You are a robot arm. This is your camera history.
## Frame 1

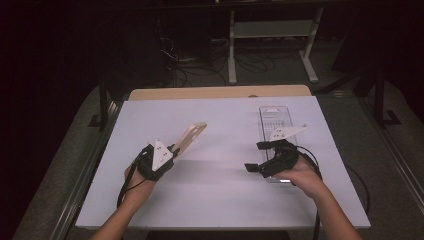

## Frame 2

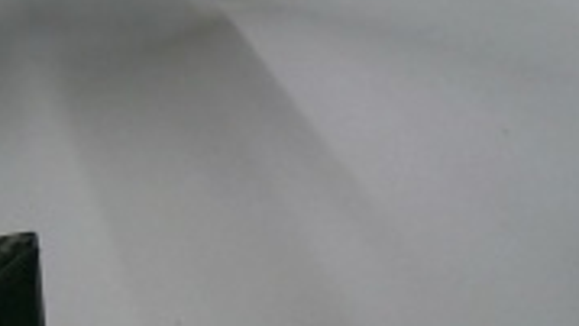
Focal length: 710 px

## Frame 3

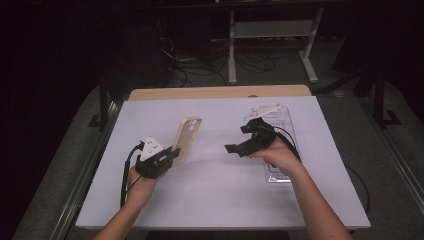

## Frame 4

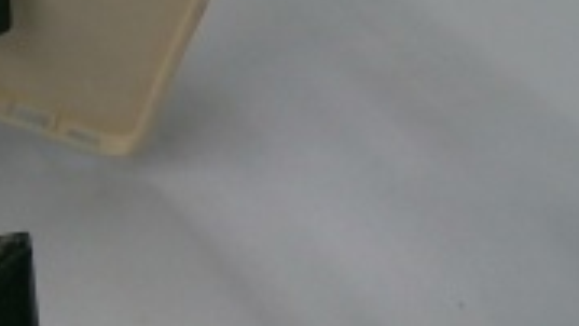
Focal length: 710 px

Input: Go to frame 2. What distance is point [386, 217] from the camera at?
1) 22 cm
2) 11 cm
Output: 1
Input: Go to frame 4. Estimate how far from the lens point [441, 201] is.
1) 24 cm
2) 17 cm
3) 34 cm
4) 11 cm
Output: 1
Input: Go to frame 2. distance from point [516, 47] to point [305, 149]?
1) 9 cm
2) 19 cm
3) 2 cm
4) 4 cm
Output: 1
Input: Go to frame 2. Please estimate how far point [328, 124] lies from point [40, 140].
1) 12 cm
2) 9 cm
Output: 1
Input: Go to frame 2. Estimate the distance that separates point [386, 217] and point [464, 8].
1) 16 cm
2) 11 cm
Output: 2
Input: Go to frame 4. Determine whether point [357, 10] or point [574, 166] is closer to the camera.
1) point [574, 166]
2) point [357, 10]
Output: 1
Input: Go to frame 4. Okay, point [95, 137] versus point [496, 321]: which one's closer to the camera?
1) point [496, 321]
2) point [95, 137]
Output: 1
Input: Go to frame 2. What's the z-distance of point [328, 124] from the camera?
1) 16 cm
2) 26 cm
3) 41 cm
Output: 2
